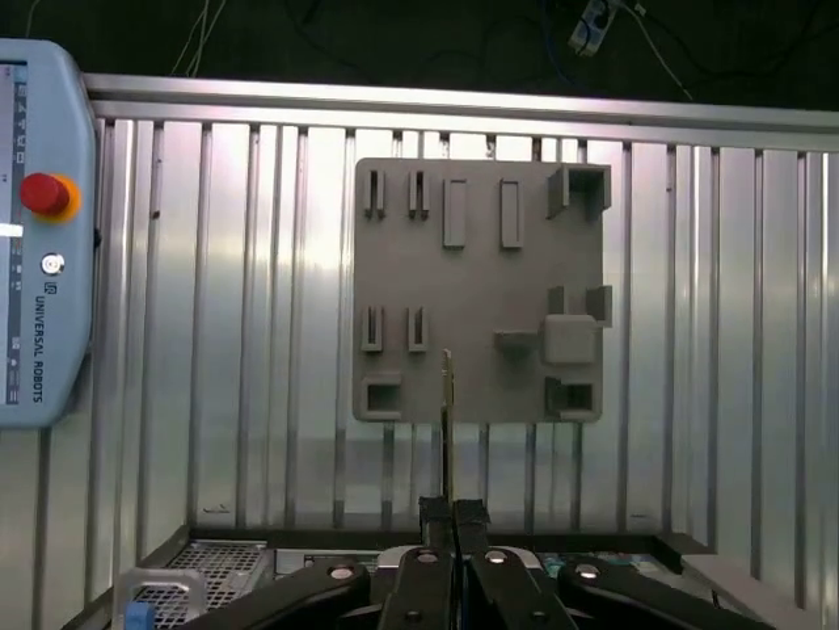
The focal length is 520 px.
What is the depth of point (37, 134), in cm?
39.1
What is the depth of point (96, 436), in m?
0.418
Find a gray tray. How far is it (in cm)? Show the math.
Pixel: (479, 288)
Endpoints: (483, 160), (483, 423)
Size in pixels = 423 − 160 = 263 px
Real size ≈ 21.8 cm
Distance from the camera = focal length × real size ÷ size in pixels = 520 × 21.8 ÷ 263 = 43.1 cm
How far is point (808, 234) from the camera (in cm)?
45.3
